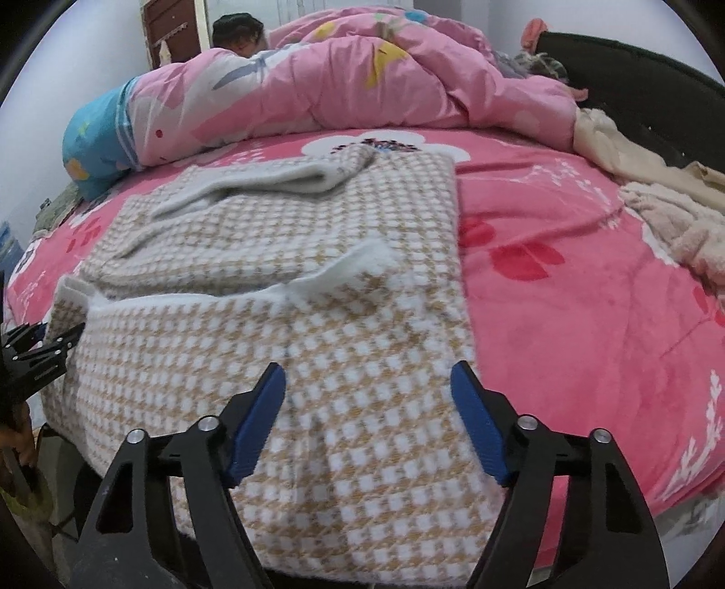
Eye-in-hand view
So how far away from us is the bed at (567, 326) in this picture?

Approx. 158 mm

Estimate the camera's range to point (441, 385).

Approx. 131 mm

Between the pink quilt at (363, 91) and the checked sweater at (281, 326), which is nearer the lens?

The checked sweater

